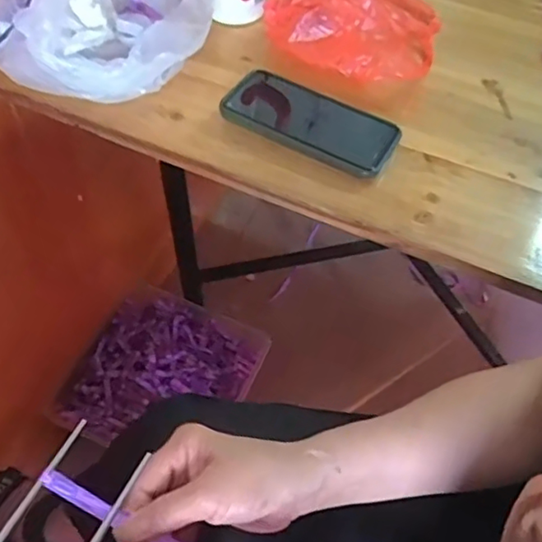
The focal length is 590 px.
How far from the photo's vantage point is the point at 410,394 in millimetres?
1203

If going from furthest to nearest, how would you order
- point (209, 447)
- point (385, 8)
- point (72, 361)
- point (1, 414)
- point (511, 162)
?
point (72, 361), point (1, 414), point (385, 8), point (511, 162), point (209, 447)

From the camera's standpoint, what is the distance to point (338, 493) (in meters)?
0.40

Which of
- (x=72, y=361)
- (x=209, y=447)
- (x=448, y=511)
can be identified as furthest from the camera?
(x=72, y=361)

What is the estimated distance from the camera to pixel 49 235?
90.4 cm

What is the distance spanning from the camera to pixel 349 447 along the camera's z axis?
15.62 inches

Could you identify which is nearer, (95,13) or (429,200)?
(429,200)

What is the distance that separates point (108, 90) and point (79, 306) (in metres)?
0.56

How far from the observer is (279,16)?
0.61 metres

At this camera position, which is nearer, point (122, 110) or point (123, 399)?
point (122, 110)

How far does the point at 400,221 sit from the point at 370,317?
2.621 ft

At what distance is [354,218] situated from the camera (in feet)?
1.66

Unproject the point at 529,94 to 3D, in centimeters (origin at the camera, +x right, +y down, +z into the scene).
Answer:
(26.8, -18.3, 60.0)

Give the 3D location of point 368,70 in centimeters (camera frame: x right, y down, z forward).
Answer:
(9.6, -19.9, 57.8)

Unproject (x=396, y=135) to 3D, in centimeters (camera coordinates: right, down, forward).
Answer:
(11.7, -12.7, 54.7)

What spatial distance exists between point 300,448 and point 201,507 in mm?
72

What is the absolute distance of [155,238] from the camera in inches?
40.43

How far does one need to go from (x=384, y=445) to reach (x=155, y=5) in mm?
504

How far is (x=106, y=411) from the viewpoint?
102.9cm

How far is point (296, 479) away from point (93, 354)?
795 mm

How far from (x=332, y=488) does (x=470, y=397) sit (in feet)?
0.39

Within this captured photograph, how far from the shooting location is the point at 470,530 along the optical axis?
48.8 centimetres

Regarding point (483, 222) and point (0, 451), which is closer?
point (483, 222)
